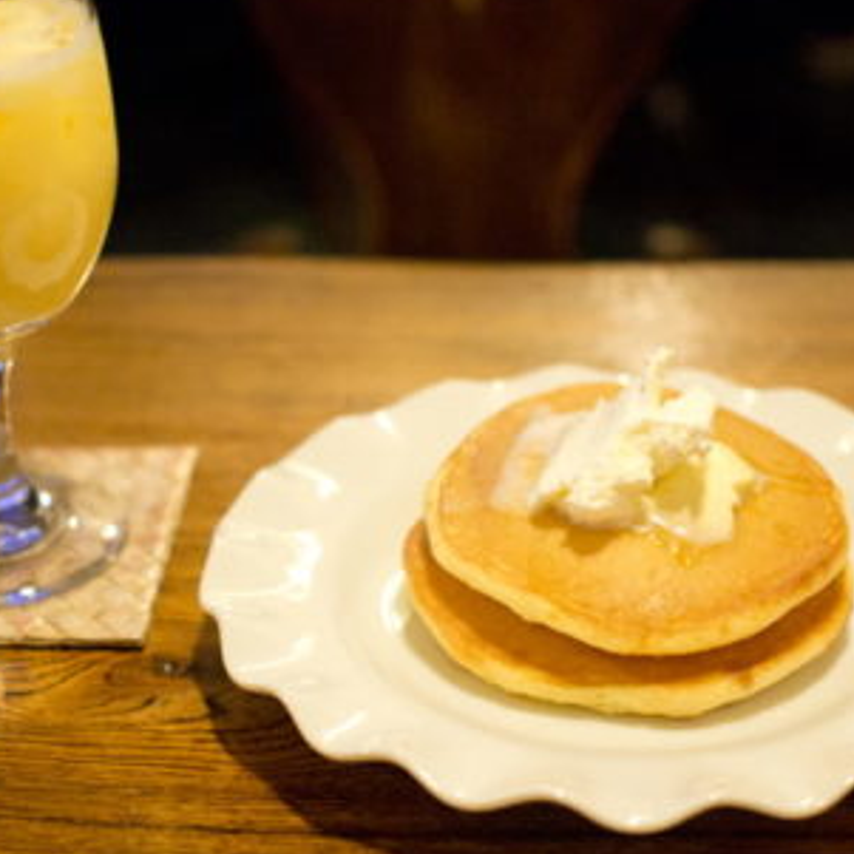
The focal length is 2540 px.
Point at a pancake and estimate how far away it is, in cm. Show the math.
Location: (614, 673)
Edge pixels: (421, 617), (824, 651)
Size in the image = √((824 − 421)² + (651 − 617)²) = 404 px
True size ≈ 9.5 cm
Distance from the camera = focal length × true size / size in the image = 2540 × 9.5 / 404 = 59.7 cm
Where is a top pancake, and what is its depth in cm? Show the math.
Location: (639, 560)
Edge pixels: (429, 531), (844, 560)
Size in the image = √((844 − 429)² + (560 − 531)²) = 416 px
True size ≈ 9.8 cm
Distance from the camera = focal length × true size / size in the image = 2540 × 9.8 / 416 = 59.8 cm
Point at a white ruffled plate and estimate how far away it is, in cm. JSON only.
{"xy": [602, 767], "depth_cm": 56.7}
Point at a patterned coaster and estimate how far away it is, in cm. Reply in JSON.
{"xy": [46, 622], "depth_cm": 65.2}
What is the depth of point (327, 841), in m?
0.57
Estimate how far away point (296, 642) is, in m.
0.61
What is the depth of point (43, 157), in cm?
64.1
